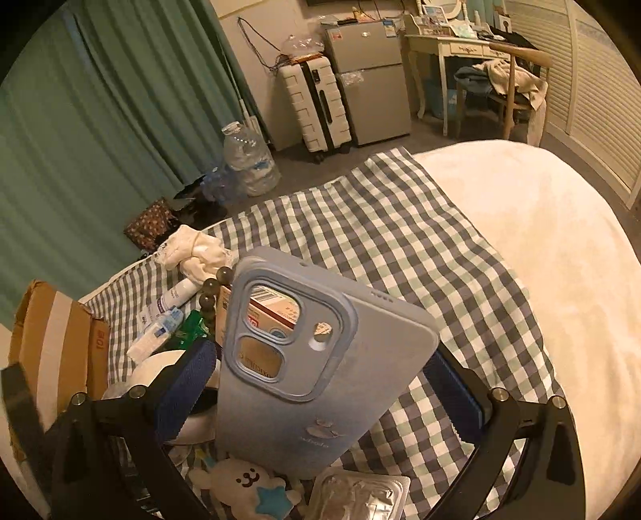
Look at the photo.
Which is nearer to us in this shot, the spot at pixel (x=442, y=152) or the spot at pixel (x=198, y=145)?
The spot at pixel (x=442, y=152)
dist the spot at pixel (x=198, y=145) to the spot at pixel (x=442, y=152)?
About 174.9cm
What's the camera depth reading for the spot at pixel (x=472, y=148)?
About 25.9cm
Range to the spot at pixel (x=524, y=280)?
About 15.2cm
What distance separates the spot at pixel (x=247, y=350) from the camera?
About 8.9cm
